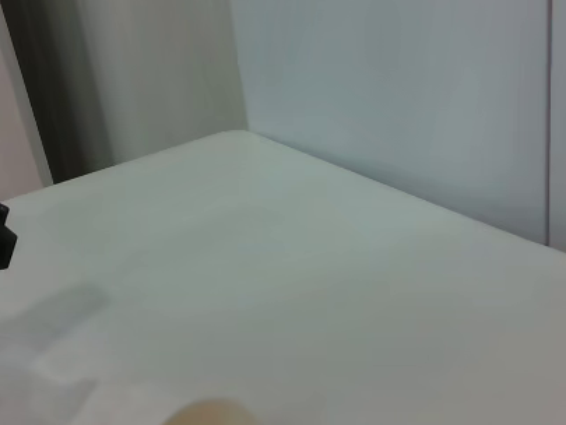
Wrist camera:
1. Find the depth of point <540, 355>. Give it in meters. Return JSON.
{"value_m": 0.528}
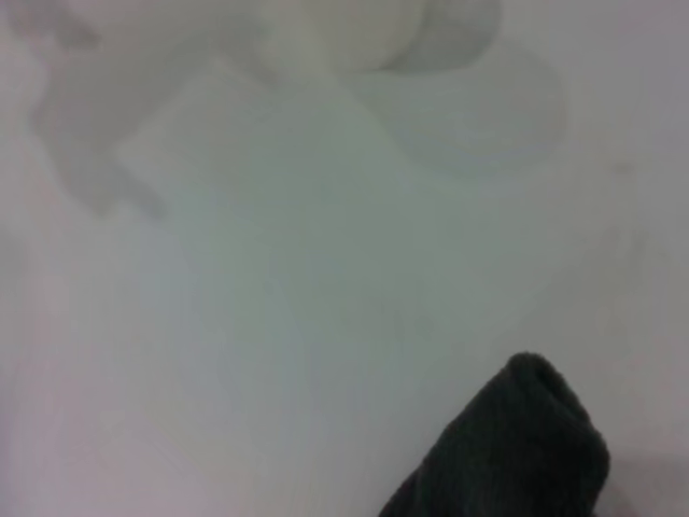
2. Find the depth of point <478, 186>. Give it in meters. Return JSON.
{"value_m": 0.268}
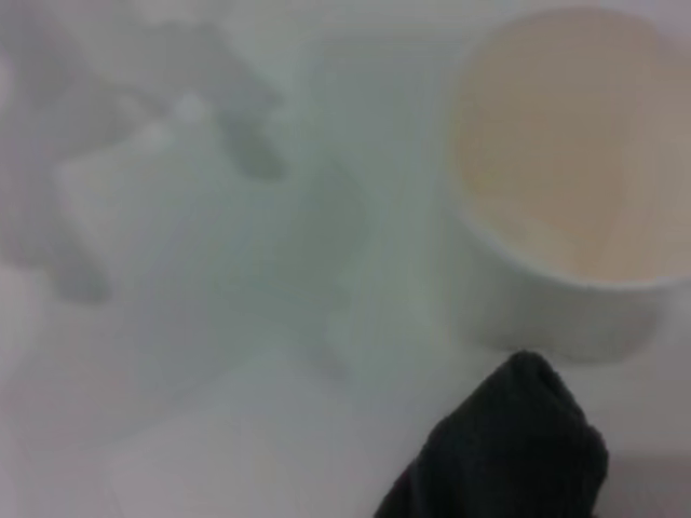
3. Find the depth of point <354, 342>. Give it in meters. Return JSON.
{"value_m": 0.219}
